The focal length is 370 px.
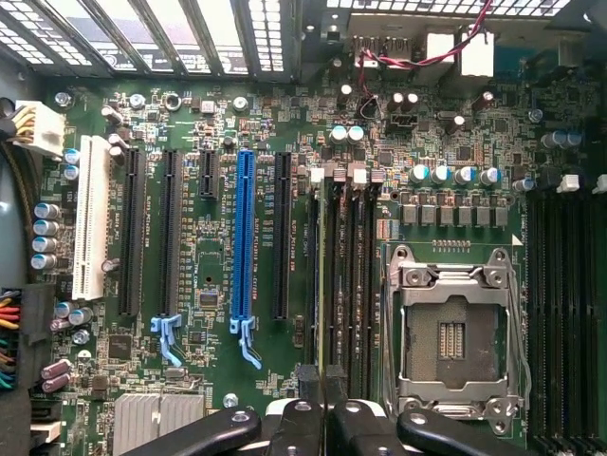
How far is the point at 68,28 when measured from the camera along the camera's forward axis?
0.167m

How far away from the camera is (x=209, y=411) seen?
20.3 cm

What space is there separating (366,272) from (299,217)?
48 millimetres

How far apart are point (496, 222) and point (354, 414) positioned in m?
0.156

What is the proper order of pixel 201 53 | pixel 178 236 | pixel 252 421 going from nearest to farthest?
pixel 252 421 < pixel 201 53 < pixel 178 236

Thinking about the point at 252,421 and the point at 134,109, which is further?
the point at 134,109

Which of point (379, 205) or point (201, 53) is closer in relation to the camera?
point (201, 53)

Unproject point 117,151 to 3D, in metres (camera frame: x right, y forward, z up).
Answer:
(-0.099, 0.198, 0.043)

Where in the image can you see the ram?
[322, 276]

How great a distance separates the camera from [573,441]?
20.1cm

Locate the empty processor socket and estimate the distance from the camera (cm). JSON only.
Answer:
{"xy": [451, 332], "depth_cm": 20.7}

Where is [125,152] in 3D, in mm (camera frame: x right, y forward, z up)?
(-96, 202, 43)

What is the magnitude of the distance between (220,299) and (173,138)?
9.5 cm

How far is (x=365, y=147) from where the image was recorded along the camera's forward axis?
0.701ft

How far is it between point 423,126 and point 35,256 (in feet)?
0.739

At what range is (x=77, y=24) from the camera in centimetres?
16.4

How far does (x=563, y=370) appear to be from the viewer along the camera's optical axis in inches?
8.20

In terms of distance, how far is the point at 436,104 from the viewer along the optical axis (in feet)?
0.708

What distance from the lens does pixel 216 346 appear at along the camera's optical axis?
0.675 feet
